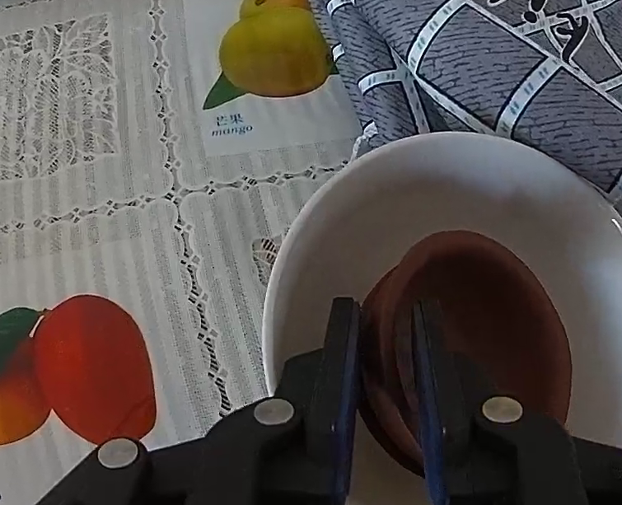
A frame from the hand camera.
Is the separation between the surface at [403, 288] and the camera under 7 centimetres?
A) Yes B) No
B)
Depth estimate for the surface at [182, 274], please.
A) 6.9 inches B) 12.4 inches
A)
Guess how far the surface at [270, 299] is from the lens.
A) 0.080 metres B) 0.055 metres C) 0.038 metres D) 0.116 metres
D)
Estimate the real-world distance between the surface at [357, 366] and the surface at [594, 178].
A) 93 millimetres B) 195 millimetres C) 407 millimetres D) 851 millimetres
A)
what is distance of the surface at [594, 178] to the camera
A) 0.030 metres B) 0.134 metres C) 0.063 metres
B)
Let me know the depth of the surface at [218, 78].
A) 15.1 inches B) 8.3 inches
B)
